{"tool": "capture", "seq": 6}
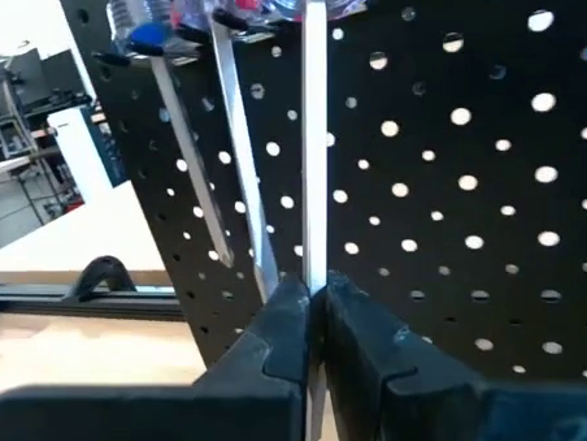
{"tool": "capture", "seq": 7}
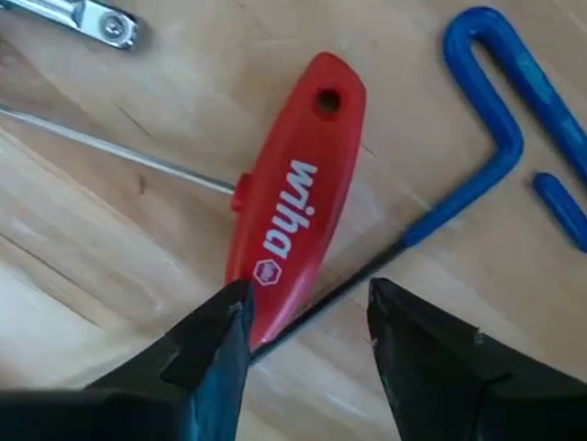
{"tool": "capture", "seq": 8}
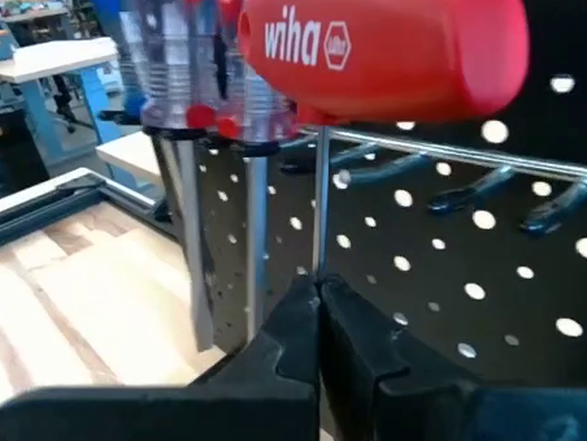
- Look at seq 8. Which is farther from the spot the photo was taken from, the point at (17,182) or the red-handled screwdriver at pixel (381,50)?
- the point at (17,182)
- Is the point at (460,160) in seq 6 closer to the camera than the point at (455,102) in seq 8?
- no
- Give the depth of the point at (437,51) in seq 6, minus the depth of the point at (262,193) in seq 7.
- 1.9 inches
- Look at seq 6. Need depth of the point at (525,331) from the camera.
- 7.0 inches
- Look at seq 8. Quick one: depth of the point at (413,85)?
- 2.7 inches
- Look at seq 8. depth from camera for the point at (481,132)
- 4.3 inches
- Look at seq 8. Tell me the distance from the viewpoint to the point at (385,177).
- 5.1 inches
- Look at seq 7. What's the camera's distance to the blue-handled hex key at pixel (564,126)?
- 4.2 inches
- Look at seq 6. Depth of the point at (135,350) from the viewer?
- 14.0 inches
